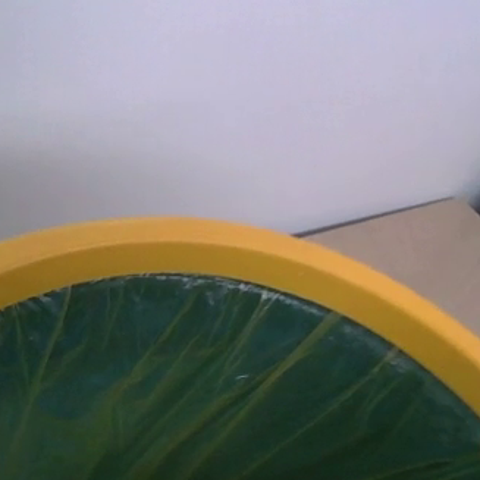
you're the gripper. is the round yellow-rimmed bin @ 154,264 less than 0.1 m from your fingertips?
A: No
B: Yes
A: No

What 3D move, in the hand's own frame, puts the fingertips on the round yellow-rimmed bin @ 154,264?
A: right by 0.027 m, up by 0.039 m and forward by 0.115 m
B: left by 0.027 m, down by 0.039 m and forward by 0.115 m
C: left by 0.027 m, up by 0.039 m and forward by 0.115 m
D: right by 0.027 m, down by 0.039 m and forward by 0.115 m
B: left by 0.027 m, down by 0.039 m and forward by 0.115 m

